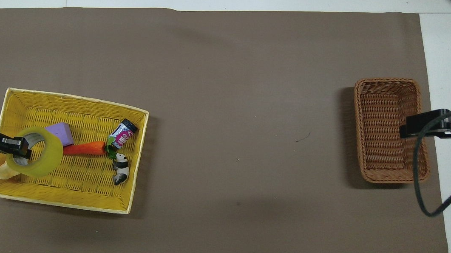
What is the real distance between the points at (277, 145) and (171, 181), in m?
0.333
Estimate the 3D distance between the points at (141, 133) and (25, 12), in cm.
55.1
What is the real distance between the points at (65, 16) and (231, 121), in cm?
62.1
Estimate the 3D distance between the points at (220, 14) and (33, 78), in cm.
61.4
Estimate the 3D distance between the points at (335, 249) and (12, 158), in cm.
88.7
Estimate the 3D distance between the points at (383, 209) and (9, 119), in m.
1.101
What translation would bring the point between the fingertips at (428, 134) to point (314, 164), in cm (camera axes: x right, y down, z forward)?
-2.6, 10.5, 38.0
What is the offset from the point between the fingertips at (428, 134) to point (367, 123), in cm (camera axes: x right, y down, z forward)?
13.3, -1.7, 37.9
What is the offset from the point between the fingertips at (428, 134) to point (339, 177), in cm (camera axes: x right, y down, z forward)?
4.6, 14.2, 37.6
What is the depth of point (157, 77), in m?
0.898
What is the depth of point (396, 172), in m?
0.836
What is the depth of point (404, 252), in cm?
83.3
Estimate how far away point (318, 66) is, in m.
0.901
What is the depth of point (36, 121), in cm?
85.8
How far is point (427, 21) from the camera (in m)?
0.932
